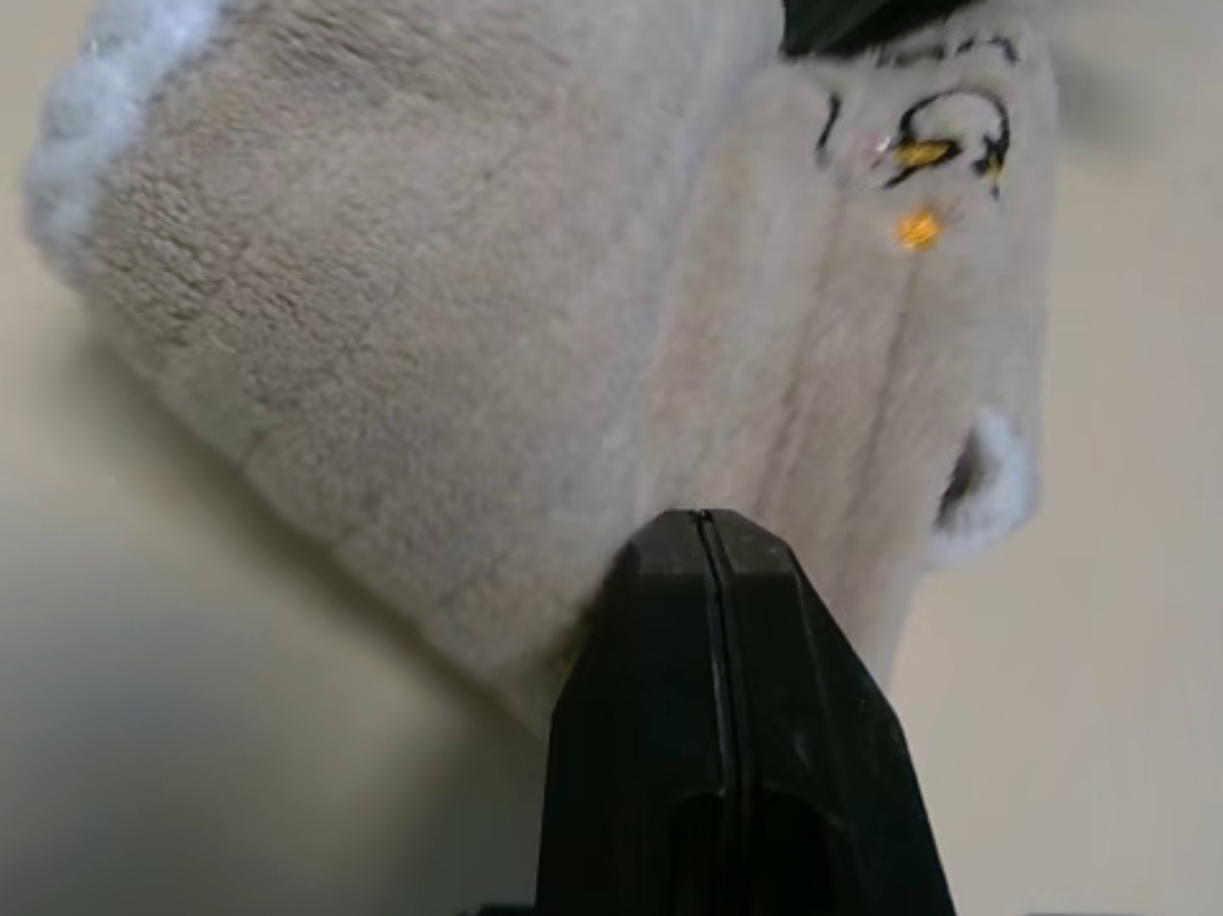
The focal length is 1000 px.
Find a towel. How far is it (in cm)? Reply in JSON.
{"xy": [436, 169], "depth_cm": 10.0}
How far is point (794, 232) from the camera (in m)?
0.130
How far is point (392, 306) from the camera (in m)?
0.098
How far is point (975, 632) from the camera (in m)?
0.136
